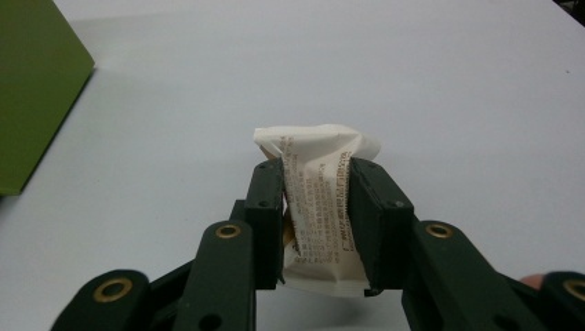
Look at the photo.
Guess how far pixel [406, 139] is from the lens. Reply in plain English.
Looks like 7 inches.
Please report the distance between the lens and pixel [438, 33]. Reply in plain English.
The camera is 9 inches from pixel [438, 33].
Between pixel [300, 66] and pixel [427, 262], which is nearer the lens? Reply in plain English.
Should be pixel [427, 262].
